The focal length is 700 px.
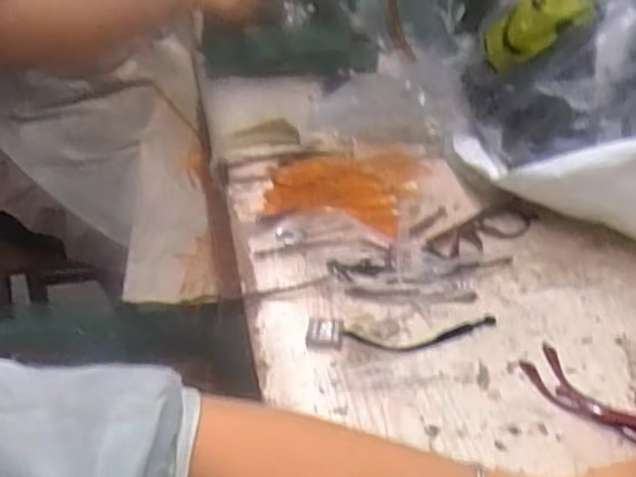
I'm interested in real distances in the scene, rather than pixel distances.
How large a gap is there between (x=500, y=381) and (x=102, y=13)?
2.257 feet

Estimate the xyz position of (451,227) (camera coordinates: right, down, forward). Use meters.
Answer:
(0.133, -0.009, 0.688)

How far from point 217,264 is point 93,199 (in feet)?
0.613

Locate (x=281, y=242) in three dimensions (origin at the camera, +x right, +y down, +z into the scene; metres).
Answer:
(-0.033, 0.007, 0.693)

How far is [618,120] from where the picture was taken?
62.5cm

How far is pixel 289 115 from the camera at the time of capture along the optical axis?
859 mm

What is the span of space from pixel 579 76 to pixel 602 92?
26mm

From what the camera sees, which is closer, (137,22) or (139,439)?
(139,439)

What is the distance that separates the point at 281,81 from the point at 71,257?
41.5 cm

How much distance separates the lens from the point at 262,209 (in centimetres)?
74.8

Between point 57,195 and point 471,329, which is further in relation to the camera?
point 57,195

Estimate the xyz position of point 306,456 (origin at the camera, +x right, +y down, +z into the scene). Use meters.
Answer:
(-0.006, 0.118, 0.370)

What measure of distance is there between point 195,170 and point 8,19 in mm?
304

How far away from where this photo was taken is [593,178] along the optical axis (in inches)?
23.31

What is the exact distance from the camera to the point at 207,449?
0.367 m

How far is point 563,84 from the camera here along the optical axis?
65.4cm

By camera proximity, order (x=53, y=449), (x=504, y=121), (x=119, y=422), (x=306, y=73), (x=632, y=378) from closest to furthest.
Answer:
(x=53, y=449) < (x=119, y=422) < (x=632, y=378) < (x=504, y=121) < (x=306, y=73)

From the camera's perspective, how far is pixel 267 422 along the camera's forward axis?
369 millimetres

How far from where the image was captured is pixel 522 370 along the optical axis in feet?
1.811

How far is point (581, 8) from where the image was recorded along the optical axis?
689 mm

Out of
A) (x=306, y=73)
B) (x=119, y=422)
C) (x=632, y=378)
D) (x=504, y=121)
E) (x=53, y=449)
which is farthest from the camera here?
(x=306, y=73)

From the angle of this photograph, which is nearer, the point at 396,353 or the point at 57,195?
the point at 396,353

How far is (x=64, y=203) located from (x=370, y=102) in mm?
478
